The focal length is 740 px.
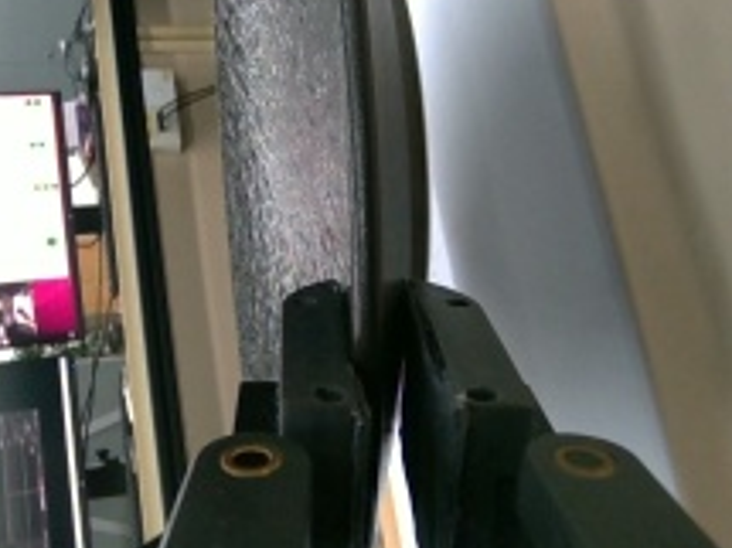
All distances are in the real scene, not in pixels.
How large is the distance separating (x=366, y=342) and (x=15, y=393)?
1.689 meters

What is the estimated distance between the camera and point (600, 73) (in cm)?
18.3

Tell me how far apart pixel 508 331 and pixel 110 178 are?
1.257m

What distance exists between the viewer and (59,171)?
1.644 m

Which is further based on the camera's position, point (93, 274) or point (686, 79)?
point (93, 274)

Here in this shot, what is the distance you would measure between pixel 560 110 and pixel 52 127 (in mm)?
1645

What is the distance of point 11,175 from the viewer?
1609 mm

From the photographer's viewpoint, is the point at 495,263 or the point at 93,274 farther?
the point at 93,274

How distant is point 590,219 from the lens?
205mm

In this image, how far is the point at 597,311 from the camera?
0.675ft

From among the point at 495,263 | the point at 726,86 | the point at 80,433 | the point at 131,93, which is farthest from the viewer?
the point at 80,433

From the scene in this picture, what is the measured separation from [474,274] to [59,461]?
5.043 ft

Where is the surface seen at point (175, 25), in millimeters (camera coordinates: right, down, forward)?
(-394, -511, 1501)

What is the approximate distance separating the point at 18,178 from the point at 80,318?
0.346 metres

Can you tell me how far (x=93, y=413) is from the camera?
1750mm

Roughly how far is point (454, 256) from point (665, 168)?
0.118 meters

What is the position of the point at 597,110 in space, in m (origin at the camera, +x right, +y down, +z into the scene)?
(0.054, -0.039, 0.182)

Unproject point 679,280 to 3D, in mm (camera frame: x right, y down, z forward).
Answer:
(68, 2, 169)

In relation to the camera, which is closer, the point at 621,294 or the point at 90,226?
the point at 621,294

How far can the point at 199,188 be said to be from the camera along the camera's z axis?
1420mm

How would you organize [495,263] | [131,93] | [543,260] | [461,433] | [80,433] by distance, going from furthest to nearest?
[80,433], [131,93], [495,263], [543,260], [461,433]

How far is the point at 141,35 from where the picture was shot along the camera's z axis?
57.94 inches

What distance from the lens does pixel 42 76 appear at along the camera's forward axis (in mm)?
2652
